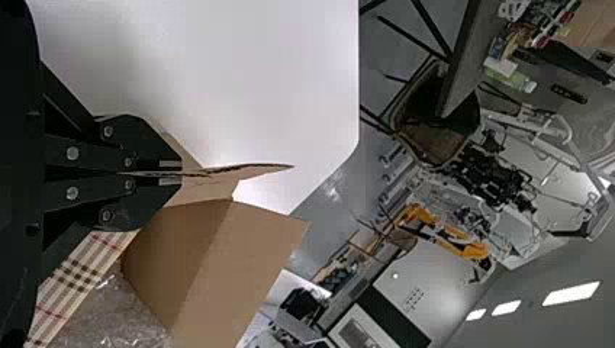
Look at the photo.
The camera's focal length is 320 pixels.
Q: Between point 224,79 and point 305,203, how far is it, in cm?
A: Straight line: 248 cm.
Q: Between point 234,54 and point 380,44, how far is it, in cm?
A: Straight line: 196 cm.
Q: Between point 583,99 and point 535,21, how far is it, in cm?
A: Straight line: 326 cm.
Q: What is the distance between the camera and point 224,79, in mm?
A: About 315 mm from the camera.
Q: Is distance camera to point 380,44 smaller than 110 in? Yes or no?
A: yes
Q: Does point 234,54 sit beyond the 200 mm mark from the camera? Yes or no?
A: yes
